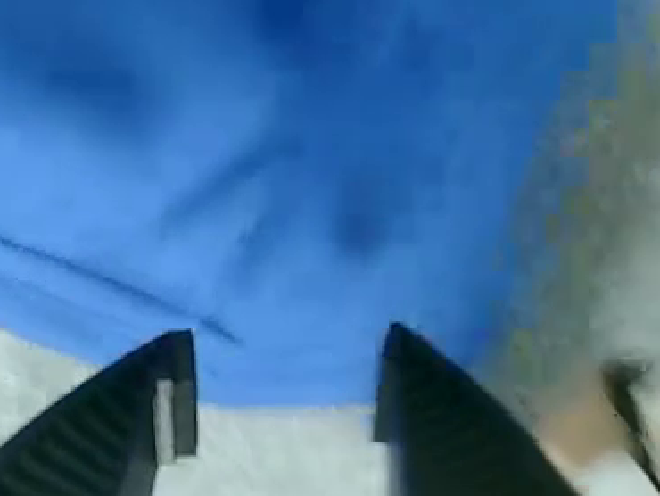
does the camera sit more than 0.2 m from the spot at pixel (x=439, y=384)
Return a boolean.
false
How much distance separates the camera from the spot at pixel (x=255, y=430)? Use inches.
Somewhere near 7.0 in.
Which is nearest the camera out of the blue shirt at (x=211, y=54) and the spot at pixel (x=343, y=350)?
The closer one is the blue shirt at (x=211, y=54).
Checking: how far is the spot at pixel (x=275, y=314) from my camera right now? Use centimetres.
Estimated at 15.5 cm.
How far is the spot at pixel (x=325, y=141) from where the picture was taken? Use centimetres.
The spot at pixel (x=325, y=141) sits about 14.2 cm away.
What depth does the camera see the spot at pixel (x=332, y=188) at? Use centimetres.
Depth: 14.6 cm.
